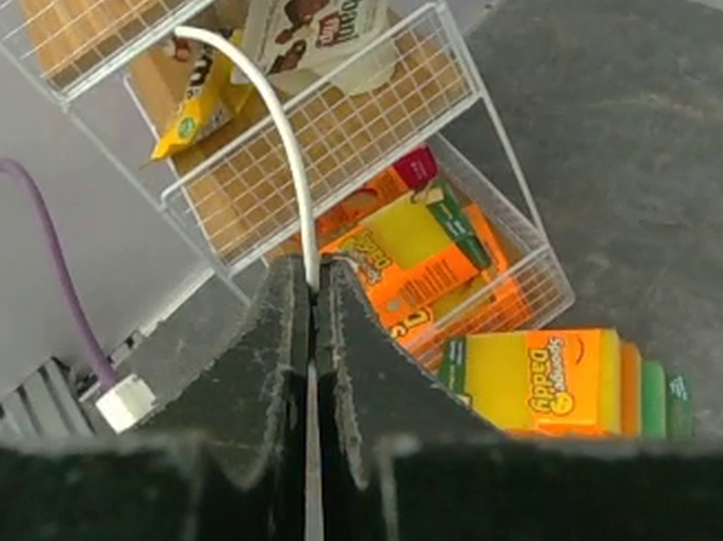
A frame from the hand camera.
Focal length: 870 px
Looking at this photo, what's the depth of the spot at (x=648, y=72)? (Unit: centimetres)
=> About 80.2 cm.
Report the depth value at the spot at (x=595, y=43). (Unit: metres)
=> About 0.854 m.
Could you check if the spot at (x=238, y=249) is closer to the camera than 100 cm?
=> Yes.
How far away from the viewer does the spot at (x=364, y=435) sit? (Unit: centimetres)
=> About 7.6 cm.
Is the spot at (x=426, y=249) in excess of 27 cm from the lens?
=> Yes.
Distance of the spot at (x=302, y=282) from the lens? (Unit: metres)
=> About 0.138 m.
